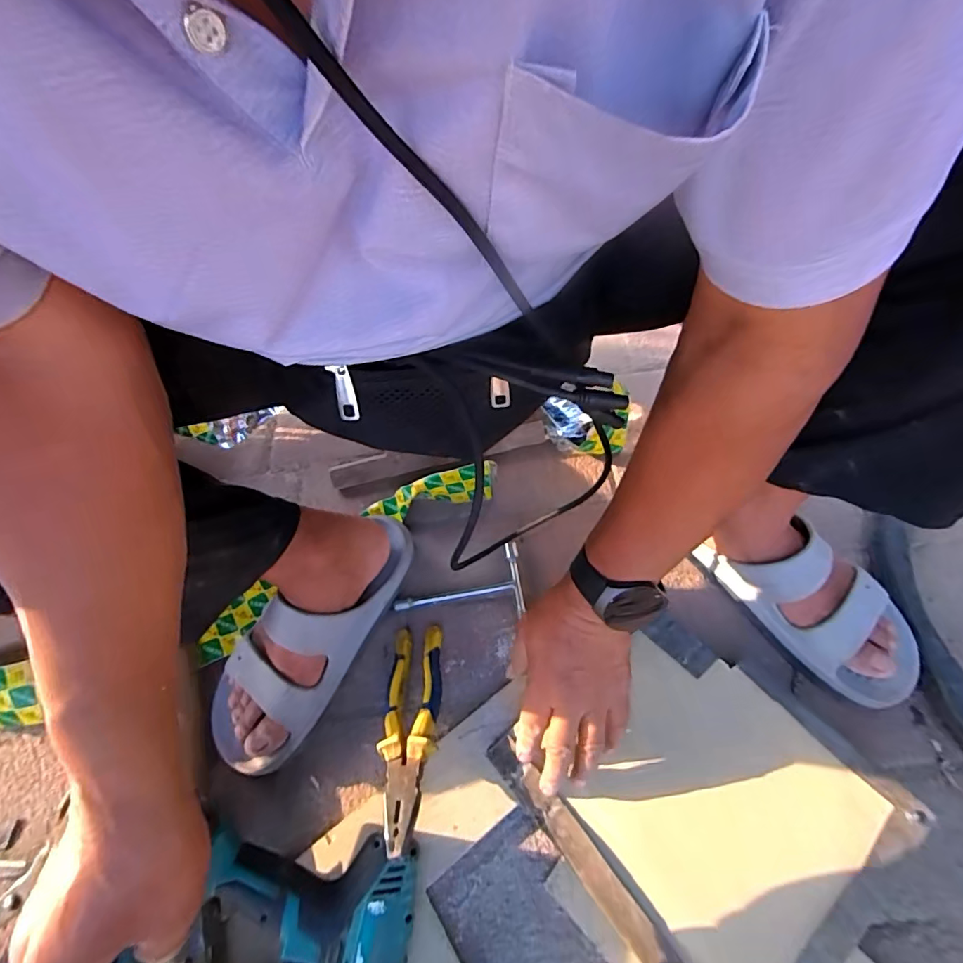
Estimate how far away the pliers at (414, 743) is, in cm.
45.1
